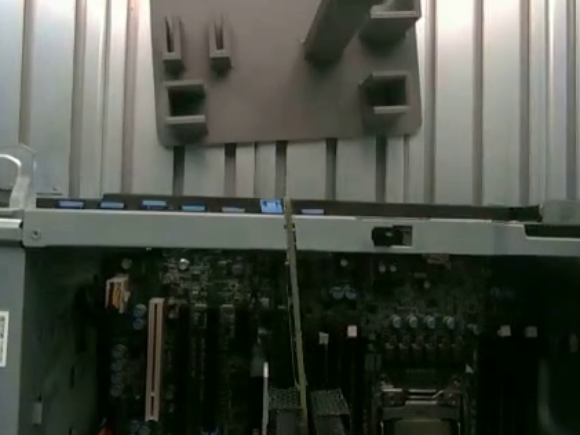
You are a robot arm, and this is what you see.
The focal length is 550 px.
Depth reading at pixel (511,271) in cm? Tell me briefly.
42.5 centimeters, roughly.
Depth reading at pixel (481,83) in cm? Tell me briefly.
44.5 centimeters, roughly.
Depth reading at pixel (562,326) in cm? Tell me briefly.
39.8 centimeters, roughly.
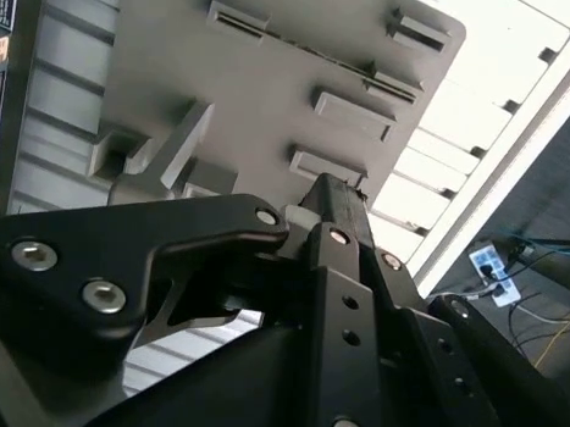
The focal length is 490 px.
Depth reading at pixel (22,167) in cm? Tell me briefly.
39.7 centimeters, roughly.
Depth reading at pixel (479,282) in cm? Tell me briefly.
144.7 centimeters, roughly.
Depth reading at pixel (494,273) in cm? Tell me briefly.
139.5 centimeters, roughly.
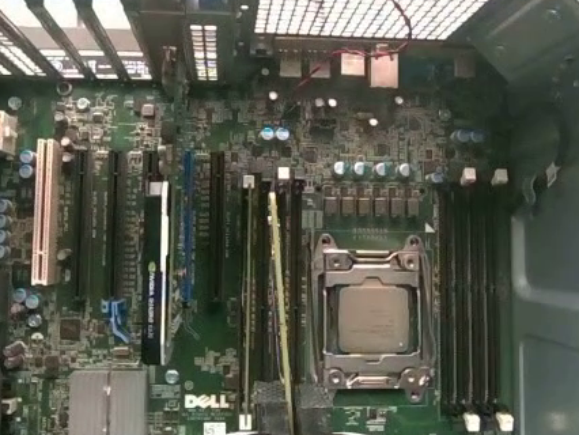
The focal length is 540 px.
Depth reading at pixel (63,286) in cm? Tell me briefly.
31.7 centimeters, roughly.
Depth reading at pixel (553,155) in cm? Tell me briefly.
31.2 centimeters, roughly.
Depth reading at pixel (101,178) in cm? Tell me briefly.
32.3 centimeters, roughly.
